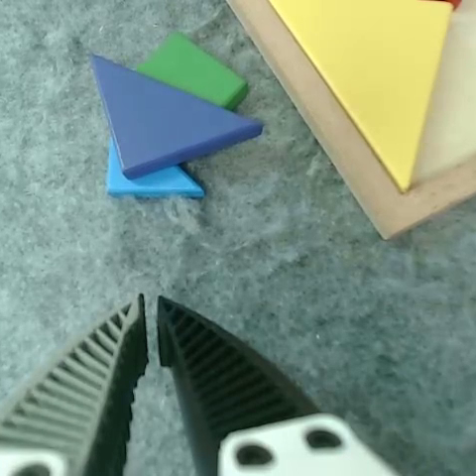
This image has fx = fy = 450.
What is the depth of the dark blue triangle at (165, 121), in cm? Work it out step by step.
Actual size ≈ 2.9 cm
Edges: (143, 176), (178, 90)
Size in pixels = sqrt((178 - 143)^2 + (176 - 90)^2) = 93 px
Distance from the camera = focal length * actual size / size in pixels = 450 * 2.9 / 93 = 14.0 cm
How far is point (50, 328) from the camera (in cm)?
15.7
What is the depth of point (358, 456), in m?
0.07
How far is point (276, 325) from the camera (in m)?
0.14
